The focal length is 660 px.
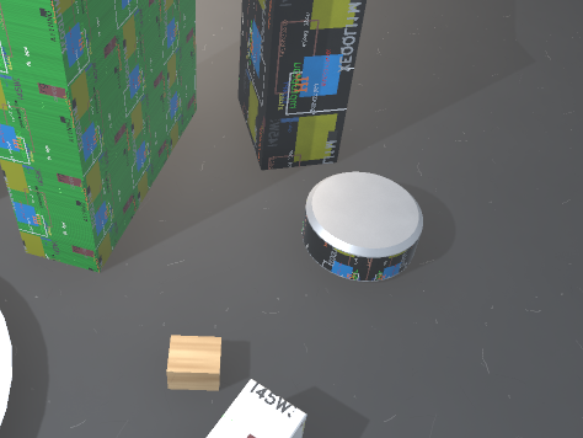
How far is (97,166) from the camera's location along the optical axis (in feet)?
1.337

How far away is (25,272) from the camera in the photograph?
0.451m

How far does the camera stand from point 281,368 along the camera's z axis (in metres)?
0.420

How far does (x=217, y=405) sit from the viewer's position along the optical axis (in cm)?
39.9

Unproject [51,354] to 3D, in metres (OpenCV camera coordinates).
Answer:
(-0.152, 0.085, 0.410)

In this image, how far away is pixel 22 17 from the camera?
0.317 metres

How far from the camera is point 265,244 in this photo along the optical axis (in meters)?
0.490

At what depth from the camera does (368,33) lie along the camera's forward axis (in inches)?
28.15

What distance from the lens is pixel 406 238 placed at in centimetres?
46.0

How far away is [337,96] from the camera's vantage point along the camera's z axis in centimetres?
50.8
